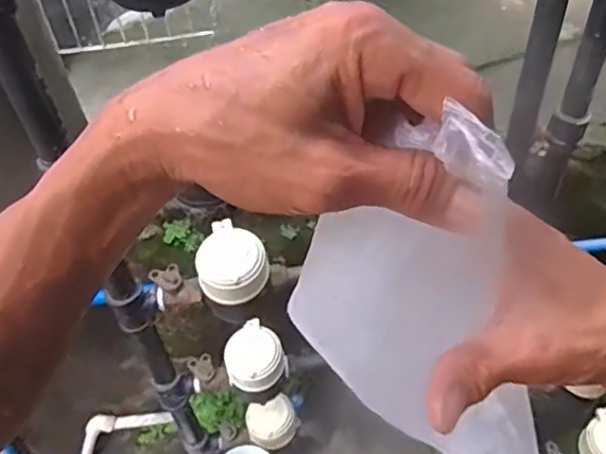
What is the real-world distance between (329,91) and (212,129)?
3.9 centimetres

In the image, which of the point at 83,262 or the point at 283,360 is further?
the point at 283,360

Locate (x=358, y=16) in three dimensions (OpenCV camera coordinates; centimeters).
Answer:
(1.8, -6.7, 18.2)

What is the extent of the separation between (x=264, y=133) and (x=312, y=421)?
3.544 ft

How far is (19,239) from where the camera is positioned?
22.4 centimetres

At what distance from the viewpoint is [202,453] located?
109.5 cm

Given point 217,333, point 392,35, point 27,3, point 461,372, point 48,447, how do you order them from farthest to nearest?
point 48,447, point 217,333, point 27,3, point 461,372, point 392,35

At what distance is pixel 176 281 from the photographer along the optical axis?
2.466 ft

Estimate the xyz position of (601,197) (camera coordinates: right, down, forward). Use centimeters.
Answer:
(51.6, -5.4, 101.2)

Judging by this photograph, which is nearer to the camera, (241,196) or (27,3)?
(241,196)

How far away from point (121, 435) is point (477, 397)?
1.192m

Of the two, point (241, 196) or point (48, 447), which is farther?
point (48, 447)

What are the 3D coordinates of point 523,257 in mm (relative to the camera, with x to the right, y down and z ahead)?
(97, 12, 260)

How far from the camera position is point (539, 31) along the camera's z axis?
1.708 ft

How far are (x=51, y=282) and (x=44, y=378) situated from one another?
63mm

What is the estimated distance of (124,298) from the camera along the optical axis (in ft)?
2.429

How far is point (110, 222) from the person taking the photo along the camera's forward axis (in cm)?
22.8

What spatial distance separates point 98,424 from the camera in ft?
3.890

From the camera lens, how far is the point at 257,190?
196 mm

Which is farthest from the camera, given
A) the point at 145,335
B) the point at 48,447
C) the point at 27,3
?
the point at 48,447

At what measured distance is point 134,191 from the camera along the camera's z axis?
219mm

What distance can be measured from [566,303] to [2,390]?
0.791 feet

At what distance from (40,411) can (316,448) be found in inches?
21.76
